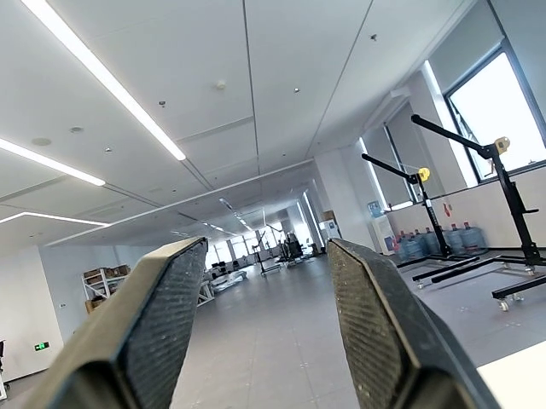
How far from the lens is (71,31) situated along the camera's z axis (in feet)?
4.897

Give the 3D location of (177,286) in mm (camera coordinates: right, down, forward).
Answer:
(-27, 18, 74)

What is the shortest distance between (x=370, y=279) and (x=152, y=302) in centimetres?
5.3

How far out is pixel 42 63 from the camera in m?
1.657

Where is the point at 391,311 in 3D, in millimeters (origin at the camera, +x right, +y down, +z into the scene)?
(26, 20, 57)

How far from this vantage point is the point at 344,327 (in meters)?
0.083

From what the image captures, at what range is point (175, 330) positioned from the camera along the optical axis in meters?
0.073

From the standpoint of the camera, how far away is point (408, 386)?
0.050m

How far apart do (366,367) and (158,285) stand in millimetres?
57

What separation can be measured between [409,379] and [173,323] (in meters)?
0.058

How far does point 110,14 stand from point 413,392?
212.4 cm

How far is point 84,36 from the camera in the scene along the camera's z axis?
155.3 cm

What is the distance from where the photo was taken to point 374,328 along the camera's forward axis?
2.44 inches

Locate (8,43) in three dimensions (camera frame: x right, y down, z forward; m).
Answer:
(-1.552, -1.052, 1.455)

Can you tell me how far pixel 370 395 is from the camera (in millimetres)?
66

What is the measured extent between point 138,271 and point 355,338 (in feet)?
0.204

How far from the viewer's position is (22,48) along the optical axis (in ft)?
4.992
